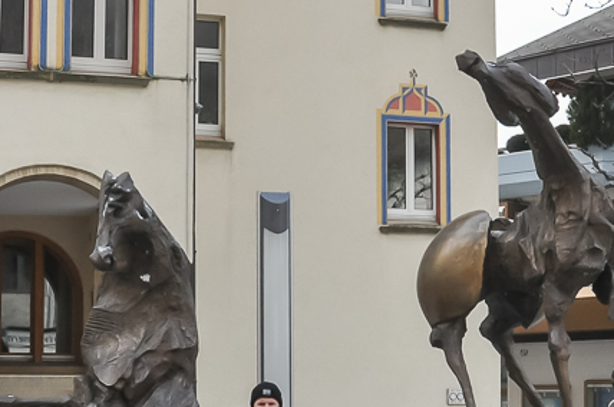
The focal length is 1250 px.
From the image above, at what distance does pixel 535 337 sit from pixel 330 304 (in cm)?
1360

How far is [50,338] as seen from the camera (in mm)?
17703

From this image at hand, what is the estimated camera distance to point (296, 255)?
57.7 feet

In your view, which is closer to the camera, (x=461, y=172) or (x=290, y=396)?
(x=290, y=396)

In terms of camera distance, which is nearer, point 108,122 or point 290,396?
point 290,396

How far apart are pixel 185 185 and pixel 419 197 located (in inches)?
174

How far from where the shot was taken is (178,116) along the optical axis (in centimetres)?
1561

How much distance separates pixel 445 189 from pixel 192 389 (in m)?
10.8

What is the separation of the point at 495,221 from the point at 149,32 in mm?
7770

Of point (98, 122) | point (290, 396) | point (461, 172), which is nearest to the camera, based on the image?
point (290, 396)

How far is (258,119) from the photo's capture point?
17.8 metres

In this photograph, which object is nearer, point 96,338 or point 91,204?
point 96,338

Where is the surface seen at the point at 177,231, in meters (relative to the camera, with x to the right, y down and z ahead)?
(-1.60, 0.34, 15.29)

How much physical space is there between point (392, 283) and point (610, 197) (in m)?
9.37

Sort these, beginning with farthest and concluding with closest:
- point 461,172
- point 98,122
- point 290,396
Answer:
point 461,172 → point 98,122 → point 290,396

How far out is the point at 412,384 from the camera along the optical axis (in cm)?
1784

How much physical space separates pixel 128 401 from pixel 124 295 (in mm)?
683

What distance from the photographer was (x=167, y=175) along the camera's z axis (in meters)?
15.5

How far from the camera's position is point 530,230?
861cm

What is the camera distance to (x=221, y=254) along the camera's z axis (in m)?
17.1

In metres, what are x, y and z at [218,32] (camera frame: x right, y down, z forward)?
(-1.28, -2.46, 18.17)

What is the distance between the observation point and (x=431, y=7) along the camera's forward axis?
62.2ft

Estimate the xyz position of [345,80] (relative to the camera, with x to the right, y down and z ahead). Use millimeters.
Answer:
(536, -1751, 18214)
